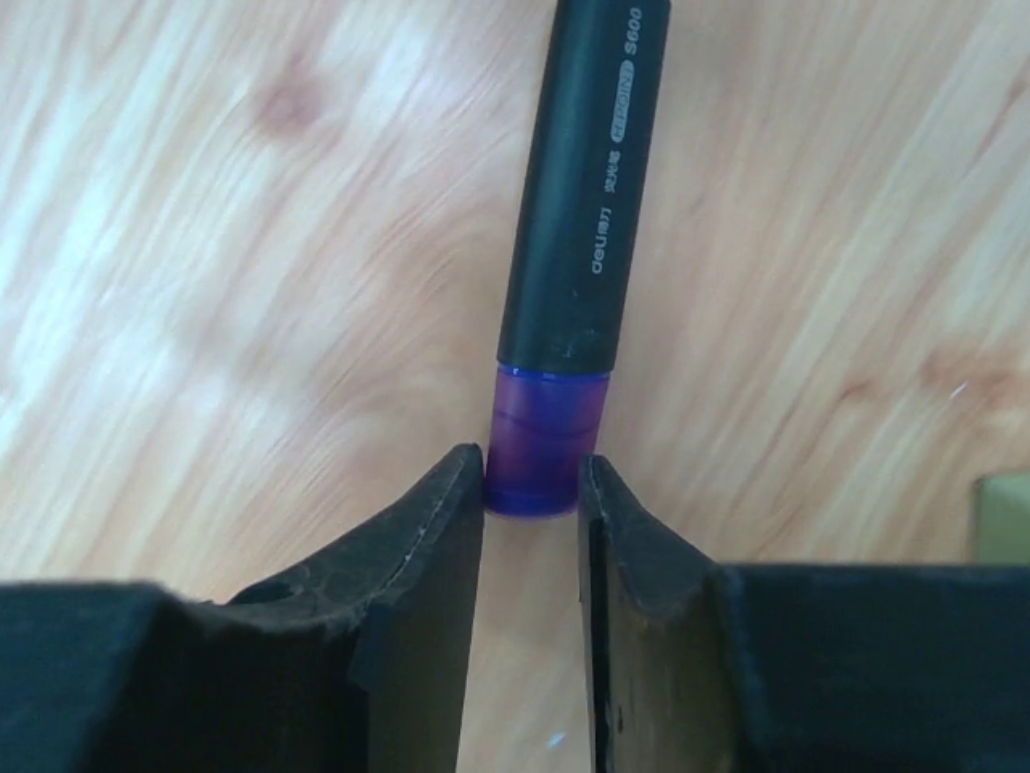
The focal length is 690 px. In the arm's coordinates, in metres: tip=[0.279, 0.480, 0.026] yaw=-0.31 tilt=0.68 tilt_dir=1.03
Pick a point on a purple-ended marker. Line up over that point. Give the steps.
Purple-ended marker: at (604, 65)
Going straight down, the gripper lands at: (528, 466)
Error right in the image ≈ 0.014 m
Error up in the image ≈ 0.079 m
Image right, in the arm's axes = (cos(yaw), sin(yaw)) = (cos(-0.31), sin(-0.31)) = (0.952, -0.305)
Image up, in the arm's axes = (-sin(yaw), cos(yaw)) = (0.305, 0.952)
Move = error right × image right + error up × image up = 0.014 × (0.952, -0.305) + 0.079 × (0.305, 0.952) = (0.037, 0.071) m
Goal = tip + move = (0.279, 0.480) + (0.037, 0.071) = (0.316, 0.551) m
Distance to move = √(0.037² + 0.071²) = 0.080 m
Lined up before the move (within 0.02 m)? 0.080 ≥ 0.02, so no
